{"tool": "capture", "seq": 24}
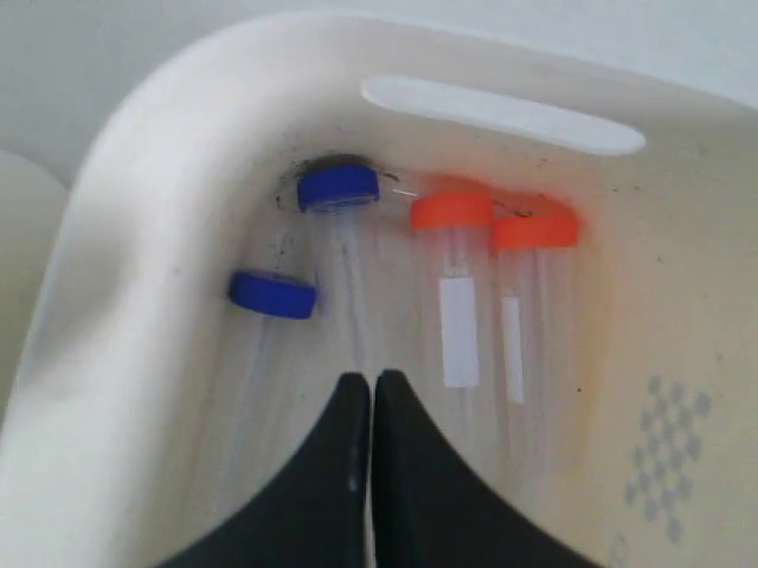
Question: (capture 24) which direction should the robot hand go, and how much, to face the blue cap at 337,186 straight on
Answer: left: 0.014 m, then up: 0.018 m

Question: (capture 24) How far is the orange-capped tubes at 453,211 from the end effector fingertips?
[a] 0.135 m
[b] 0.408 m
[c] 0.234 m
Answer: a

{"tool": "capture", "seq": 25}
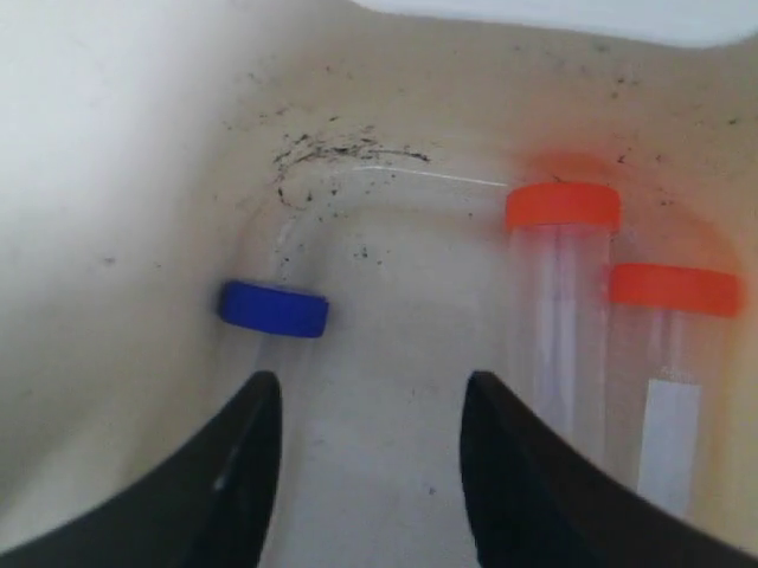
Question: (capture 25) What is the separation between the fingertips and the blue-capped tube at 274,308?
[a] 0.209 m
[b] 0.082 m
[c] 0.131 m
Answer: b

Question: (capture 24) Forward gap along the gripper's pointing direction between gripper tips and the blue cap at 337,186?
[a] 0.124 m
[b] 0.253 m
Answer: a

